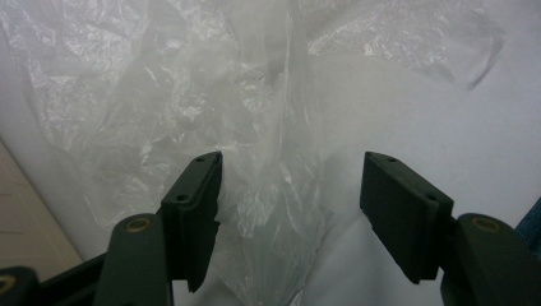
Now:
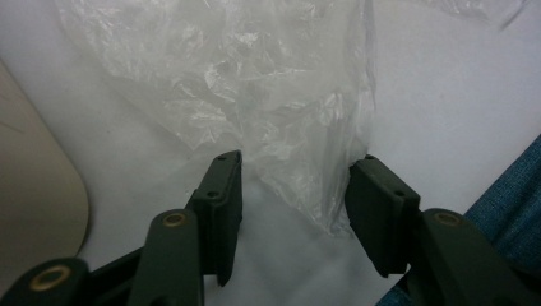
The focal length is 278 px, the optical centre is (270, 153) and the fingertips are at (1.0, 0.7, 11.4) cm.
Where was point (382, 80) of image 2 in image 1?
[378, 134]
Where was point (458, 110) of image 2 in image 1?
[461, 160]
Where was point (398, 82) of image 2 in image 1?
[395, 135]
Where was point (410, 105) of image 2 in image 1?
[409, 158]
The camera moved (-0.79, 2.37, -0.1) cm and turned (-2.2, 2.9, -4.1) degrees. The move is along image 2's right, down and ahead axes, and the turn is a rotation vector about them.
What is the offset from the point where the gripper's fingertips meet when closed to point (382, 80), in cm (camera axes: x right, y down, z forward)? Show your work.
Match in image 1: (378, 134)
Lens distortion: small
Without the rotation = (378, 134) rotated by (2.2, -2.9, 4.1) degrees = (364, 131)
Disparity in y = 131 − 80 = 51 px
Pixels from centre = 131 − 153 = -22 px
Depth = (focal length × move down − pixels from centre × move ahead) ÷ disparity = (278 × 2.37 − (-22) × (-0.1)) ÷ 51 = (658.86 − 2.2) ÷ 51 = 656.66 ÷ 51 = 12.9 cm
Right of the camera = (x − centre x) × depth ÷ focal length = (382 − 270) × 12.9 ÷ 278 = 5.2 cm
Down from the camera = (y − centre y) × depth ÷ focal length = (80 − 153) × 12.9 ÷ 278 = -3.4 cm
Offset = (right, down, depth) − fingertips = (5.2, -3.4, 12.9) − (1.0, 0.7, 11.4) = (4.2, -4.1, 1.5) cm
Between the fingers? no
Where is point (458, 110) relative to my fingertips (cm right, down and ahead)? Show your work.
Match in image 1: (461, 160)
Lens distortion: small
Without the rotation = (461, 160) rotated by (2.2, -2.9, 4.1) degrees = (440, 162)
Disparity in y = 162 − 110 = 52 px
Pixels from centre = 162 − 153 = 9 px
Depth = (focal length × move down − pixels from centre × move ahead) ÷ disparity = (278 × 2.37 − 9 × (-0.1)) ÷ 52 = (658.86 − (-0.9)) ÷ 52 = 659.76 ÷ 52 = 12.7 cm
Right of the camera = (x − centre x) × depth ÷ focal length = (458 − 270) × 12.7 ÷ 278 = 8.6 cm
Down from the camera = (y − centre y) × depth ÷ focal length = (110 − 153) × 12.7 ÷ 278 = -2.0 cm
Offset = (right, down, depth) − fingertips = (8.6, -2.0, 12.7) − (1.0, 0.7, 11.4) = (7.6, -2.7, 1.3) cm
Between the fingers? no
